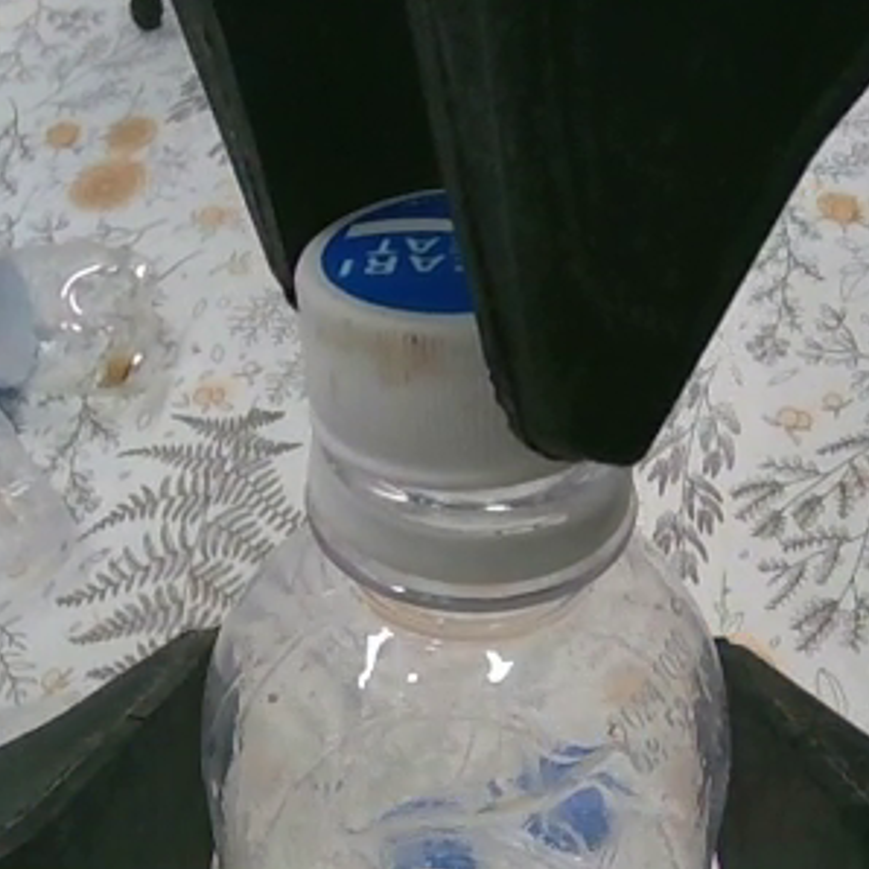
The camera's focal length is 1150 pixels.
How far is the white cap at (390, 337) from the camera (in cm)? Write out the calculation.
Real size ≈ 2.5 cm
Edge pixels: (338, 224), (461, 488)
Apparent size = √((461 - 338)² + (488 - 224)²) = 291 px
Distance = focal length · real size / apparent size = 1150 · 2.5 / 291 = 9.9 cm
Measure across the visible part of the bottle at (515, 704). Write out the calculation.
Real size ≈ 5.7 cm
Edge pixels: (205, 704), (724, 704)
Apparent size = 724 - 205 = 519 px
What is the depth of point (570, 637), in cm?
11.0
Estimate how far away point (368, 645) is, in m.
0.110
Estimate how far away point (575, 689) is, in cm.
11.1
